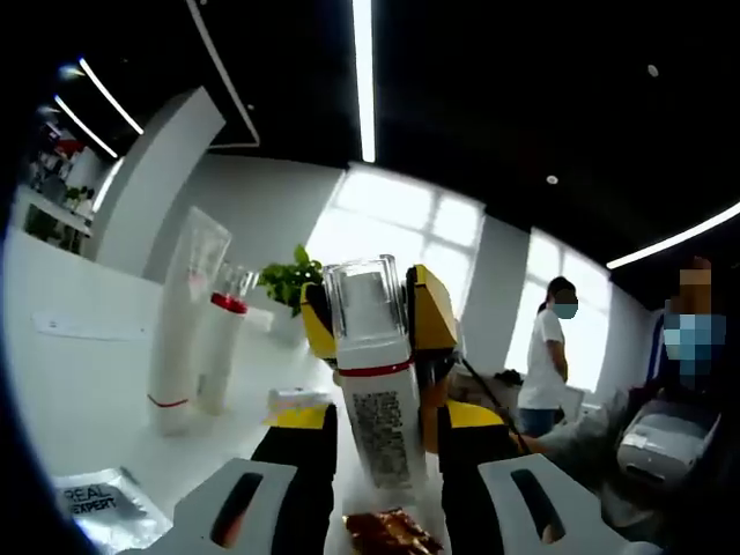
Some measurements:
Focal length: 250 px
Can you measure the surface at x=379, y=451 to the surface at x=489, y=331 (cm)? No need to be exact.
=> About 255 cm.
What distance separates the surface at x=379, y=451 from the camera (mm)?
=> About 91 mm.
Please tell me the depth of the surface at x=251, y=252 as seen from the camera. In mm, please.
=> About 2404 mm.
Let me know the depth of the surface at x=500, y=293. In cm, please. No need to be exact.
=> About 244 cm.
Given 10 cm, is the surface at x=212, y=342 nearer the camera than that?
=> Nope.
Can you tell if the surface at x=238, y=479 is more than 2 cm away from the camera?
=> Yep.
